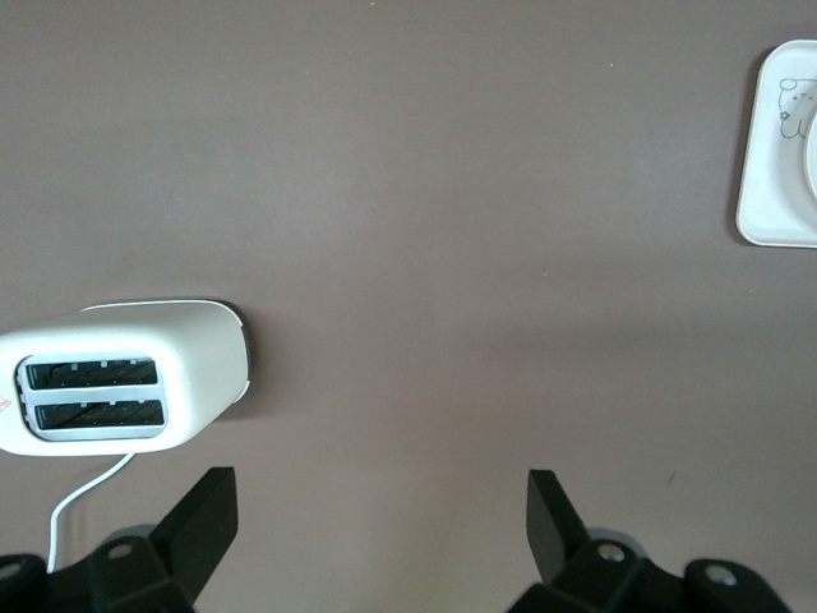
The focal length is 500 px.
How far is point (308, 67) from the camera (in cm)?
55.8
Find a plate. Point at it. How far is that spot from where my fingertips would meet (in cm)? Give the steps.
Where the fingertips would meet: pixel (381, 499), depth ≈ 16.4 cm
Plate: pixel (779, 185), depth ≈ 56.1 cm
Ahead = object depth - fingertip depth = 56.1 - 16.4 = 39.7 cm
Right of the fingertips ≈ 43.0 cm
Down from the fingertips ≈ -20.7 cm
Distance = √(ahead² + right² + down²) = √(39.7² + 43.0² + (-20.7)²) = 62.1 cm
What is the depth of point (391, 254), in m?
0.592
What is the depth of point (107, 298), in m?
0.613
